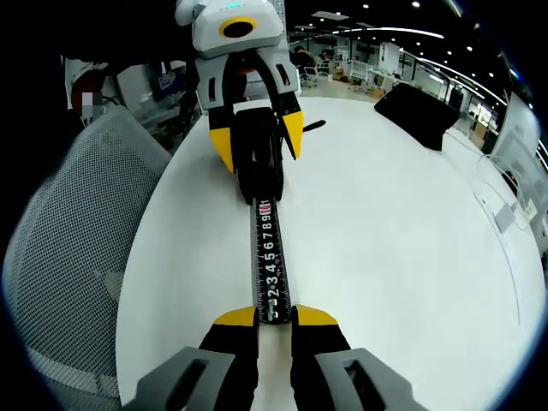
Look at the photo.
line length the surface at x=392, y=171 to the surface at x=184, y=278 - 292 mm
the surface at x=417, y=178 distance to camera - 211 mm
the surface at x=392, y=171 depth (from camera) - 219 mm
